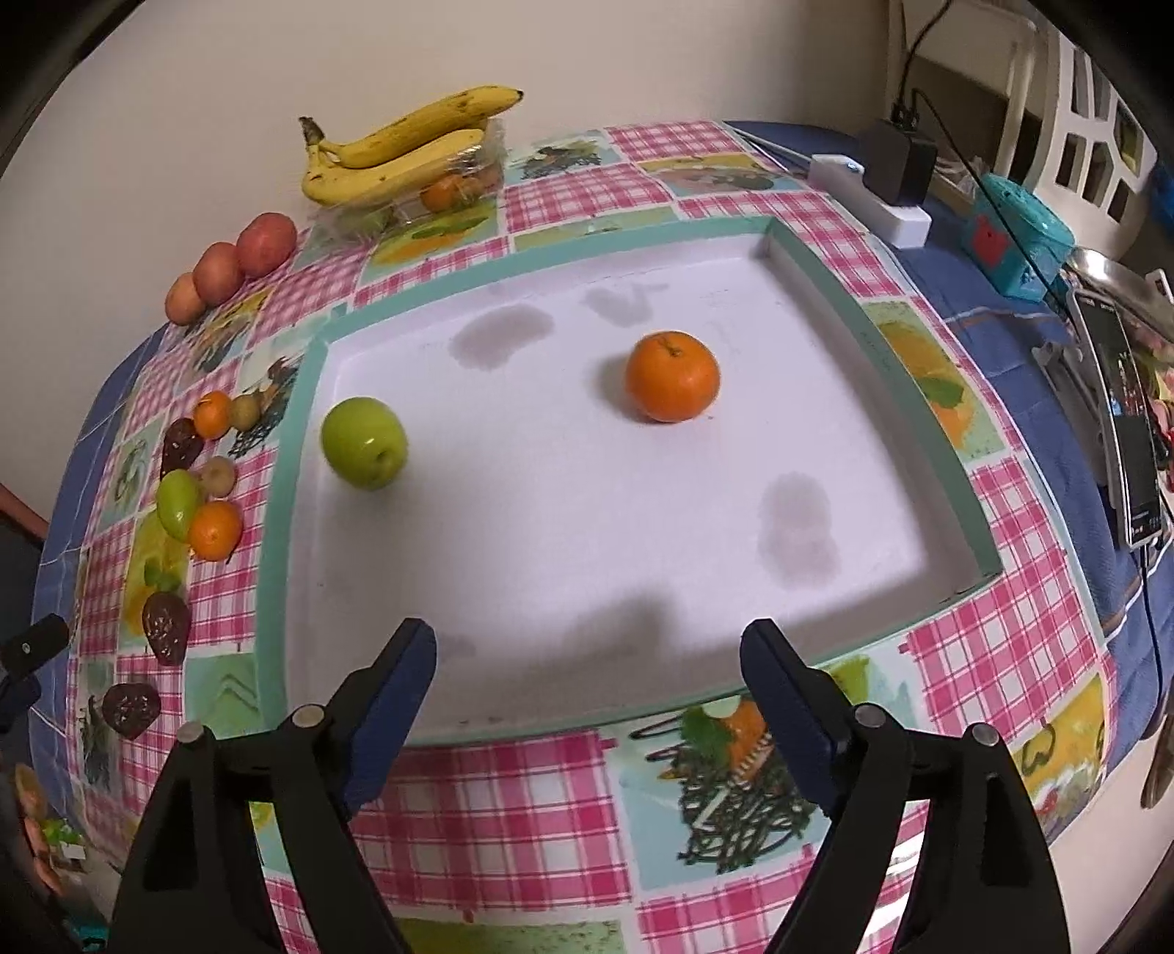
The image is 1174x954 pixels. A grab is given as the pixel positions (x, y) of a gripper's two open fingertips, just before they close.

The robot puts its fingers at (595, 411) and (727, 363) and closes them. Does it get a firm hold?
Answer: Yes

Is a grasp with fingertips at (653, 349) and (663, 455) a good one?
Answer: Yes

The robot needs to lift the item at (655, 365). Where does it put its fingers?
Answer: [[602, 395], [741, 400]]

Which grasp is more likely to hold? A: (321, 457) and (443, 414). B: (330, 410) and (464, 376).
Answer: A

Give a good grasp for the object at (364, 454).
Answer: [[335, 502], [420, 412]]

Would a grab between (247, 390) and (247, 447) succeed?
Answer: Yes

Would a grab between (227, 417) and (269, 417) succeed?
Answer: No

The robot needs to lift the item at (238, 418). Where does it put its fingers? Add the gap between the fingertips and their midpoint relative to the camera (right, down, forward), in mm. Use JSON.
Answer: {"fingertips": [[227, 443], [268, 390]], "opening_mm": 47, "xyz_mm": [-234, -60, 243]}

